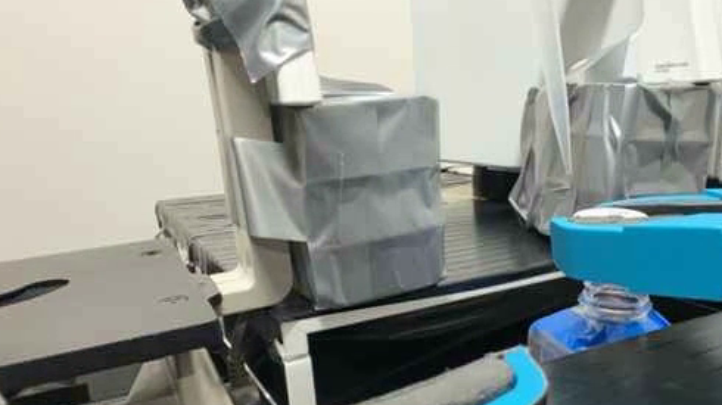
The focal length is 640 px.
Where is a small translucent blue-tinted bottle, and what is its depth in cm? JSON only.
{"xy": [610, 315], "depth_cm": 34.4}
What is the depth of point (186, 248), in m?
0.609
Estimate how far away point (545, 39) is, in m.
0.406
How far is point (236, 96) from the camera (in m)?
0.331
